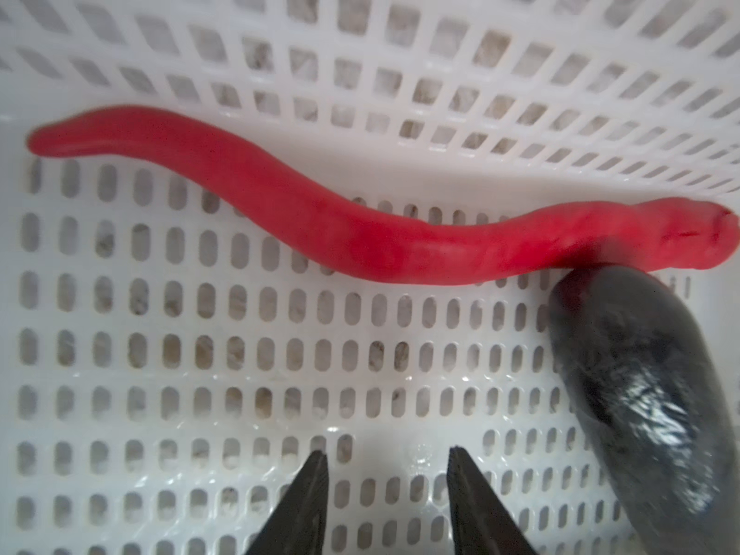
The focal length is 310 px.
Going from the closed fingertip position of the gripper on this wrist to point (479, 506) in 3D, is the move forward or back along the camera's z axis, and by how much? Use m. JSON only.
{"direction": "back", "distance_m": 0.025}

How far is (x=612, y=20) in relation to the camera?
6.7cm

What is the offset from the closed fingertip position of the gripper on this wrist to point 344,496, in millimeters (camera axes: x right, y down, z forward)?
(-13, 19, 18)

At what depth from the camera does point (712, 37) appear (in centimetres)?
6.8

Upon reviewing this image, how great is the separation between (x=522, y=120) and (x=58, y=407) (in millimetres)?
161

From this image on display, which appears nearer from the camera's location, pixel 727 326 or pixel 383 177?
pixel 383 177

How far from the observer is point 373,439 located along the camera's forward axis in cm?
11.0

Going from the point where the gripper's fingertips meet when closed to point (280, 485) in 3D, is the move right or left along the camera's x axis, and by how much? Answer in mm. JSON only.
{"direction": "left", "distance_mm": 35}

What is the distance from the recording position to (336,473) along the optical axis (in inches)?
4.29

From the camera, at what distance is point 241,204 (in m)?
0.092

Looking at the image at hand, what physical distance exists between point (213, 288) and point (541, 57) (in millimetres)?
109

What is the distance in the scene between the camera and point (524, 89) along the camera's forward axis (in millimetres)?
84

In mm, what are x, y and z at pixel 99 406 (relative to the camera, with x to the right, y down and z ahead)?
(-82, 37, 98)

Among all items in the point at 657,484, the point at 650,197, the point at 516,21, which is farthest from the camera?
the point at 650,197

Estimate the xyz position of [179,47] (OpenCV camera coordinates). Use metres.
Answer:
(-0.044, -0.049, 0.077)

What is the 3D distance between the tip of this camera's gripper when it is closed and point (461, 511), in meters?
0.024

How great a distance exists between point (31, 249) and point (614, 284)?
6.69 inches

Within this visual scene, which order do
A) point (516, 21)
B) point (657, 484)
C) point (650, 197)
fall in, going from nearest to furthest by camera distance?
1. point (516, 21)
2. point (657, 484)
3. point (650, 197)

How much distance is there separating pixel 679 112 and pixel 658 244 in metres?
0.042

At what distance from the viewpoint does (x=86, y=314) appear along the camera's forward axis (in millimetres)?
97

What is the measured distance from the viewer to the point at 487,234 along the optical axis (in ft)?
0.312

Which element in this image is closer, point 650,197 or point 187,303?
point 187,303

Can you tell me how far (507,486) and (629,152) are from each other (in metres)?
0.125

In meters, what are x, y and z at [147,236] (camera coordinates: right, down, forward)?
(-0.067, -0.011, 0.099)

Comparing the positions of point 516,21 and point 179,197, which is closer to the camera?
point 516,21

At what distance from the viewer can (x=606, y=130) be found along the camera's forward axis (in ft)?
0.318

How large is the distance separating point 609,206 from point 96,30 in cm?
14.9
